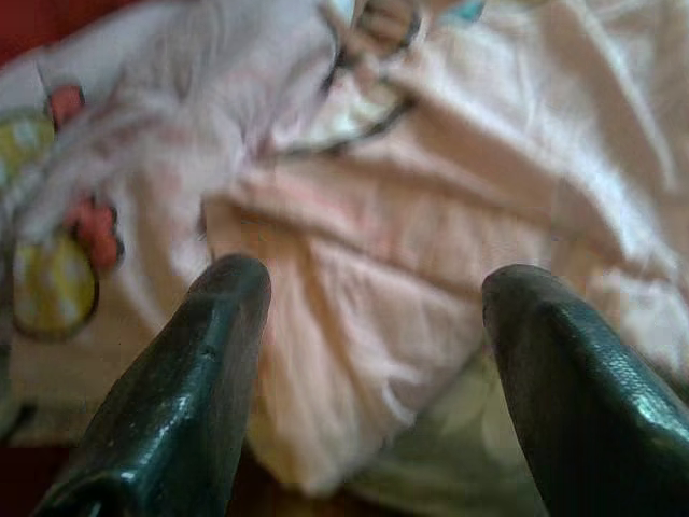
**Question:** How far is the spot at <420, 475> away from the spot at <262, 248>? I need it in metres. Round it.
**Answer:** 0.20 m

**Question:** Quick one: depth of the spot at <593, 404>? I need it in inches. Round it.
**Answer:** 2 in

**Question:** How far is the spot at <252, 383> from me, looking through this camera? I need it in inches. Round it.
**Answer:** 3 in

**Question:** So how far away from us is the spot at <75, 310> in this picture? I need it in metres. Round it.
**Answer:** 0.25 m

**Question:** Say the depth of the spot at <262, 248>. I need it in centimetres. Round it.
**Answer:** 26 cm

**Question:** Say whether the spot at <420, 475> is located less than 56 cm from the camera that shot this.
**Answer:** yes

